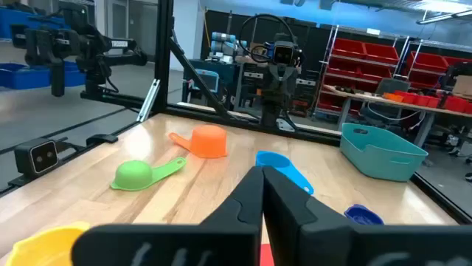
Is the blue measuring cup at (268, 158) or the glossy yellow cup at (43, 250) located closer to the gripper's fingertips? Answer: glossy yellow cup
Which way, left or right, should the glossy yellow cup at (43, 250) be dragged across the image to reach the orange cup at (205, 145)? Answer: right
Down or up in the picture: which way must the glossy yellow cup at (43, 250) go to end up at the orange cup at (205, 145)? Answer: up
